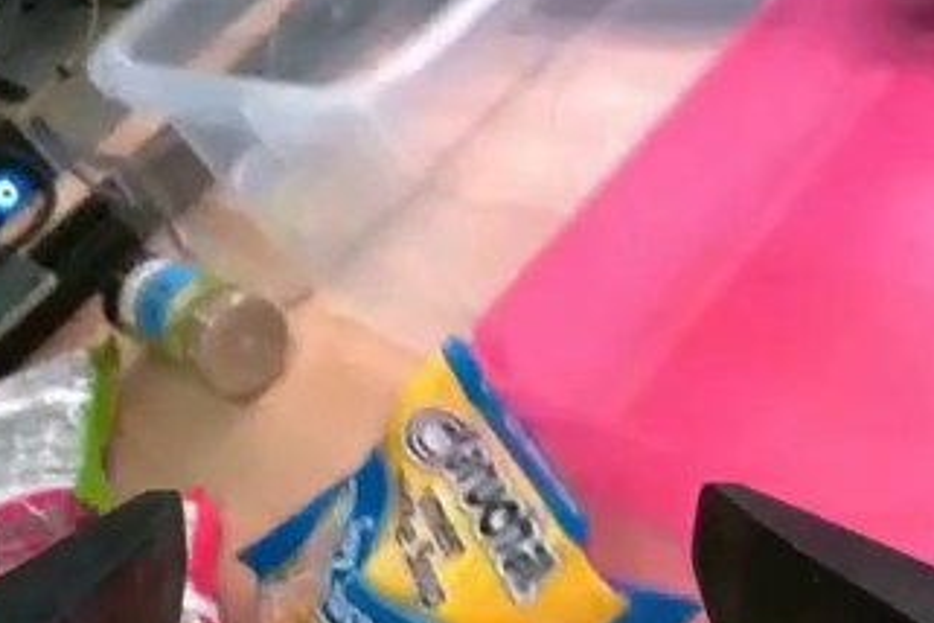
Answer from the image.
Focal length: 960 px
need the TCP aimed at the yellow noodle packet @ (446,618), camera frame up or down?
Down

How far must the jaws travel forward to reach the level of the yellow noodle packet @ (446,618)?
10.0 cm

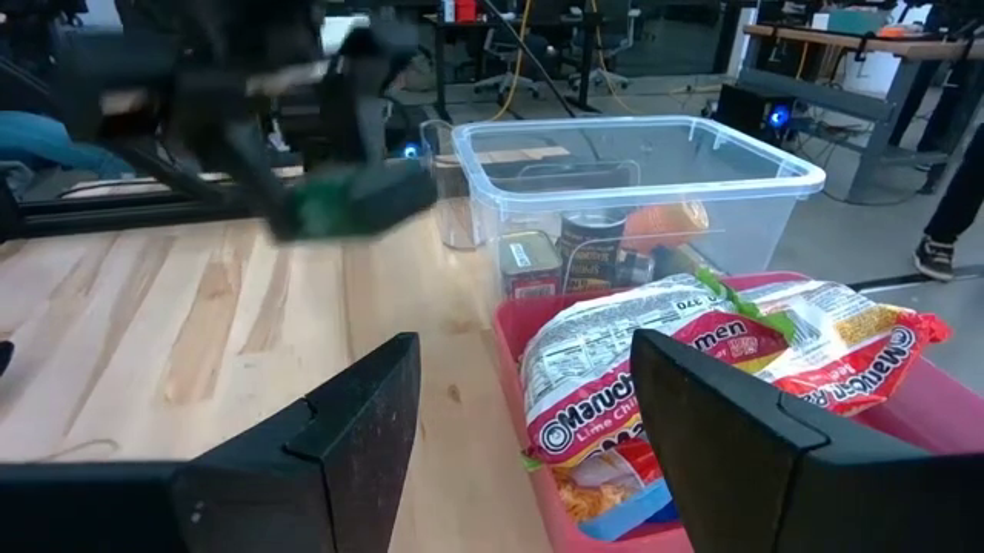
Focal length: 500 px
need the TCP aimed at the pink plastic bin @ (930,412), camera frame up or down?
Down

How far must the jaws travel forward to reach the level of the pink plastic bin?
17.3 cm

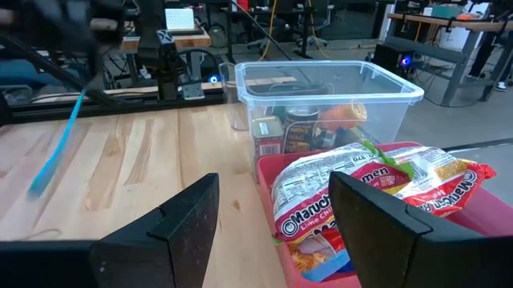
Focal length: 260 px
need the TCP aimed at the pink plastic bin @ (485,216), camera frame up or down?
Down

How far must the jaws travel forward to reach the level of the pink plastic bin?
17.3 cm

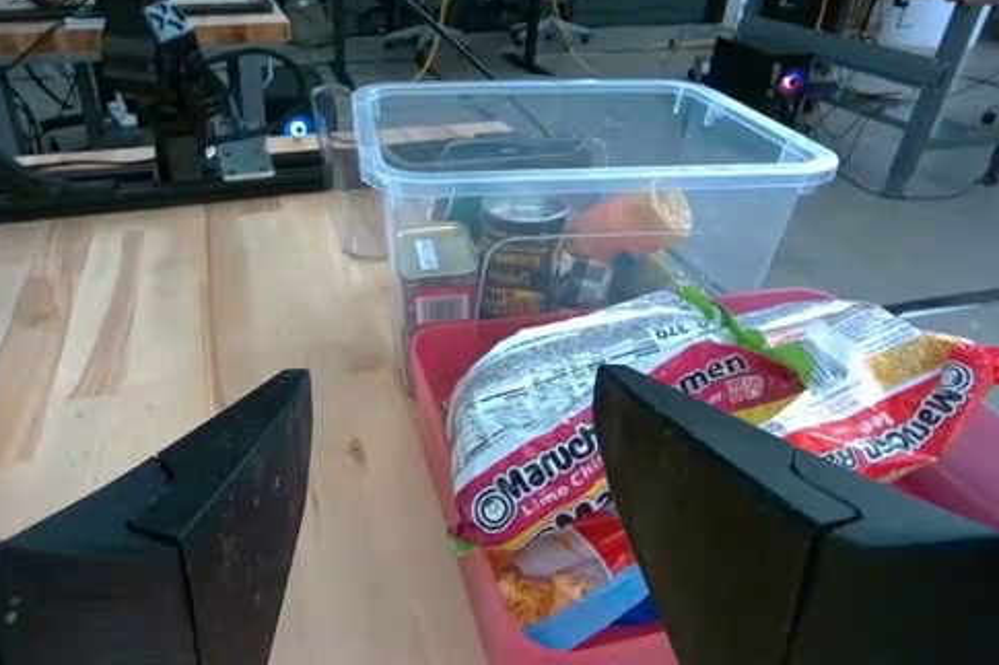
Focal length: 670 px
need the TCP aimed at the pink plastic bin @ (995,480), camera frame up or down?
Down

How far must the jaws travel forward to reach the level of the pink plastic bin?
17.3 cm

